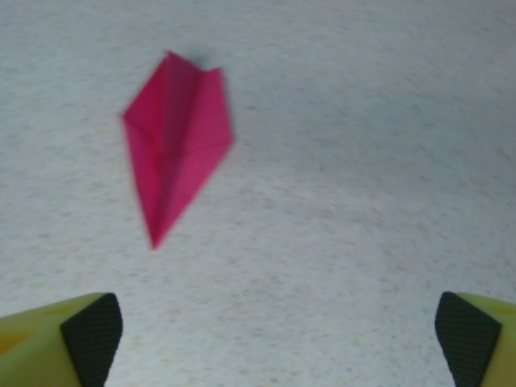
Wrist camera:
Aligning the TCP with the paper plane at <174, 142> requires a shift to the left.
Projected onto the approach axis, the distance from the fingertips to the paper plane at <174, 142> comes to 25.1 centimeters.
